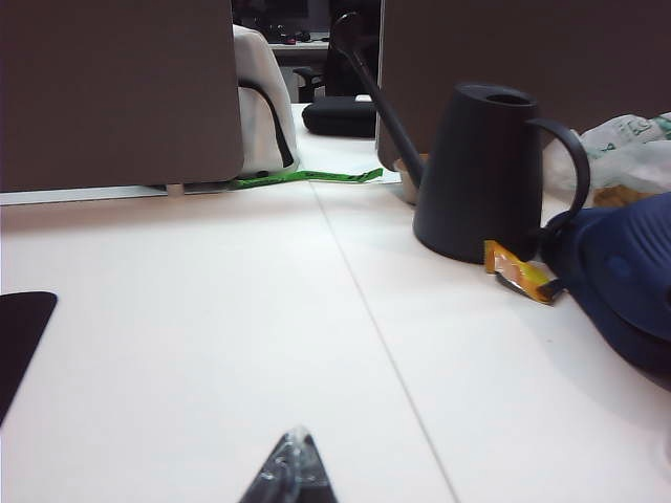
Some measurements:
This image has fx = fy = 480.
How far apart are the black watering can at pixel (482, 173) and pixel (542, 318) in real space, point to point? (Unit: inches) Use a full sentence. The vector from the black watering can at pixel (482, 173) to pixel (542, 318) has a length of 6.2 in.
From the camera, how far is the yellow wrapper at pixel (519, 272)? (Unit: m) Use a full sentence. From the lens, the yellow wrapper at pixel (519, 272) is about 0.473 m away.
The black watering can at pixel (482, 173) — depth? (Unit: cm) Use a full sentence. Seen from the camera, the black watering can at pixel (482, 173) lies at a depth of 49.2 cm.
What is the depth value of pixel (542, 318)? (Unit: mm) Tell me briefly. The z-distance from the camera to pixel (542, 318) is 432 mm.
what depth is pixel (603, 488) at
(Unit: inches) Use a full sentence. In this image, the depth of pixel (603, 488) is roughly 10.9 in.
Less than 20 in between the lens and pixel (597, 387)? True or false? True.
